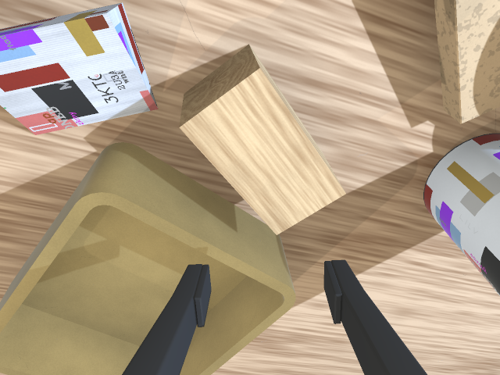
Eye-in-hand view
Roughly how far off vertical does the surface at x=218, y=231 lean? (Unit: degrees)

0 deg

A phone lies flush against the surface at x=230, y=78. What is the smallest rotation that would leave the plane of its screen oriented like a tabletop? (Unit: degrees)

90 deg

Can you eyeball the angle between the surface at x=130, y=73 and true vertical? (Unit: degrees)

58 deg

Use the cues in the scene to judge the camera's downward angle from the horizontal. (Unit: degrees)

57 deg

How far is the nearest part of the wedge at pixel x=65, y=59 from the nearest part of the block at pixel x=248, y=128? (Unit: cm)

1.5 centimetres

